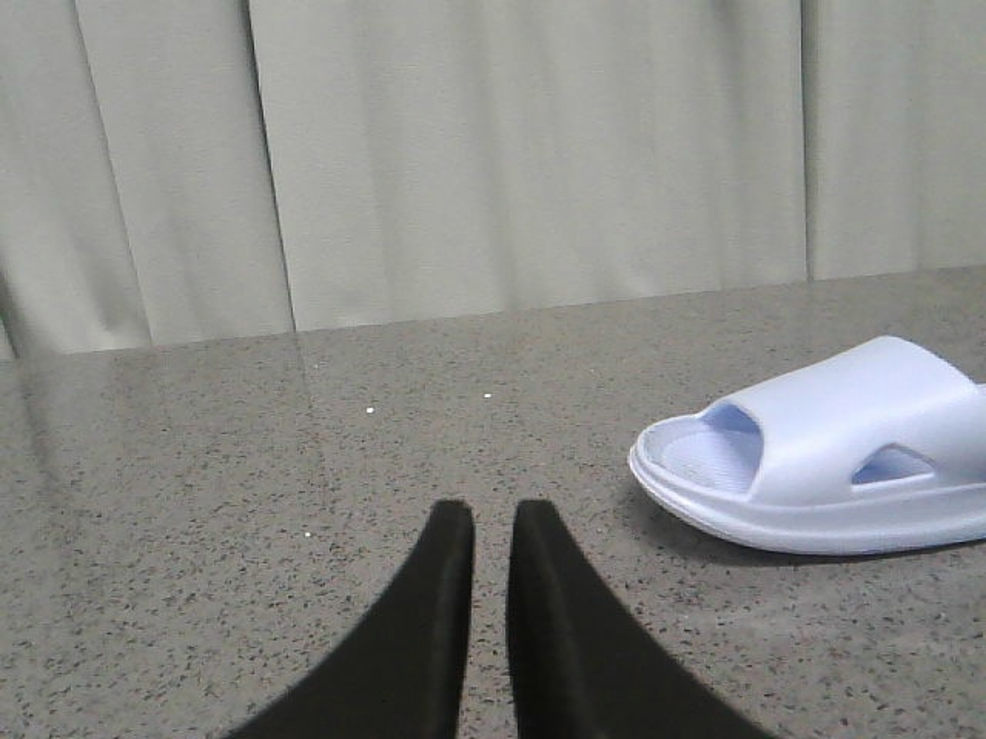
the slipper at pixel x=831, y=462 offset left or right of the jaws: Right: 124 millimetres.
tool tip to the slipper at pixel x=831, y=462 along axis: 144 millimetres.
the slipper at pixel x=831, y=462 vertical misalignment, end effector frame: Down: 67 millimetres.
